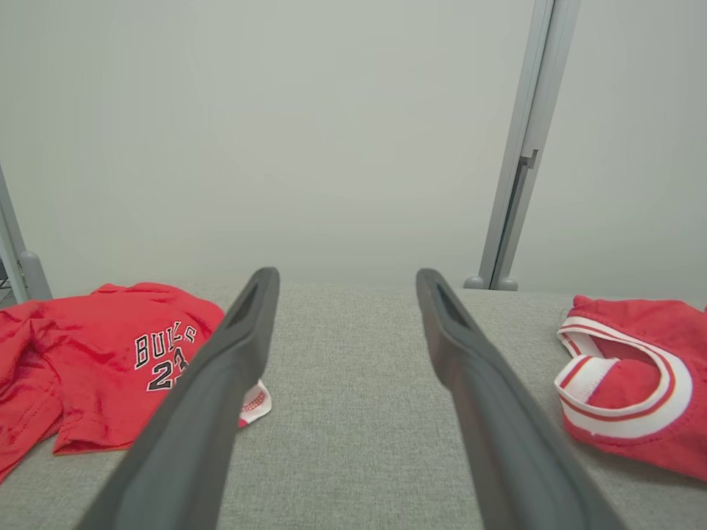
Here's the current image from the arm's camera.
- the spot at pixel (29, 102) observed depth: 62.3 cm
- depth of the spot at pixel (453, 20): 55.1 cm
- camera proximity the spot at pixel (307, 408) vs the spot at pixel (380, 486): The spot at pixel (380, 486)
